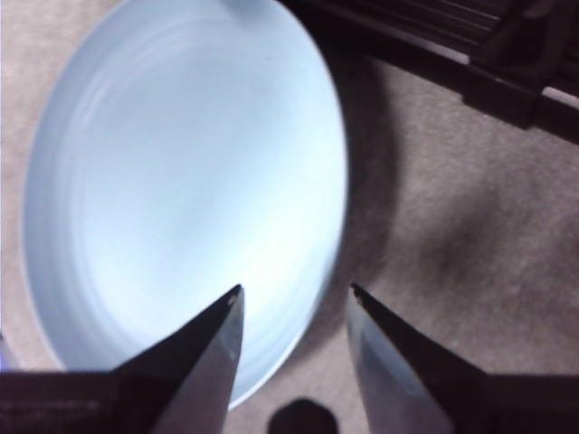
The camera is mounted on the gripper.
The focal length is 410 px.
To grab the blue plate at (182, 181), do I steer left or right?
left
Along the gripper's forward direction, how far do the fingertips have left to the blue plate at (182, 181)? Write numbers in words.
eight centimetres
